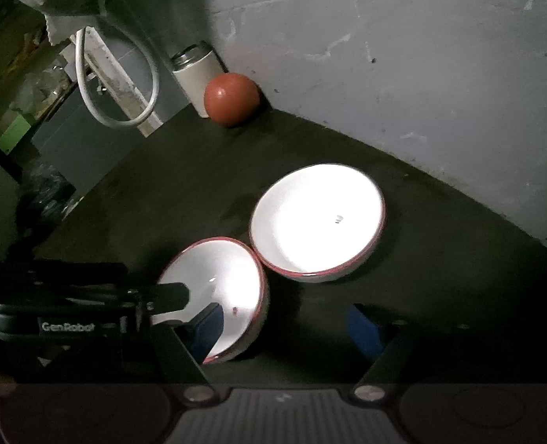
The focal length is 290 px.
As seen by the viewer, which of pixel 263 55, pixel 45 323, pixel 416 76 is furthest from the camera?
pixel 263 55

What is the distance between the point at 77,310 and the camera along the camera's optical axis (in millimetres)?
116

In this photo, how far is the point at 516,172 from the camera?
13.4cm

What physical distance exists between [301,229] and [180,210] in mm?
152

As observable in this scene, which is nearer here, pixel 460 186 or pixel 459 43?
pixel 459 43

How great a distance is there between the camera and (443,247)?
0.561 ft

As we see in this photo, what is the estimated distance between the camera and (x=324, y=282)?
0.627 ft

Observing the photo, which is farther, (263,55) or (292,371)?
(263,55)

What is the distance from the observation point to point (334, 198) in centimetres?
20.3

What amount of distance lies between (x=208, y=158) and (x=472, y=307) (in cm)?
31.0

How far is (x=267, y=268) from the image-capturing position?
0.215m

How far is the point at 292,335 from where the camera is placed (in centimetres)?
17.8

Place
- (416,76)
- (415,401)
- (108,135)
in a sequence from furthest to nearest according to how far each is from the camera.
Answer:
(108,135), (416,76), (415,401)

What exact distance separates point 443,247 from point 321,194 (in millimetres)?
93

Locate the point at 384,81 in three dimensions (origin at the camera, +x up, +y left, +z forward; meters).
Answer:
(0.103, -0.080, 0.185)

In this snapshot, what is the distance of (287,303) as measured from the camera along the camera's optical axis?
0.634 feet

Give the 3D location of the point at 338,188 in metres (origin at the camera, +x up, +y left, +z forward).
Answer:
(0.024, -0.045, 0.199)

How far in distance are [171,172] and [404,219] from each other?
285mm

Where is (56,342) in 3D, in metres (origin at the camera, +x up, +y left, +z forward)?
(-0.054, 0.101, 0.098)

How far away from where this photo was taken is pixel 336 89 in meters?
0.238

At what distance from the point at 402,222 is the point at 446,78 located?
10.5cm

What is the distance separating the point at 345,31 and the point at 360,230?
14.4 centimetres

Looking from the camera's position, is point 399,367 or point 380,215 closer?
point 399,367
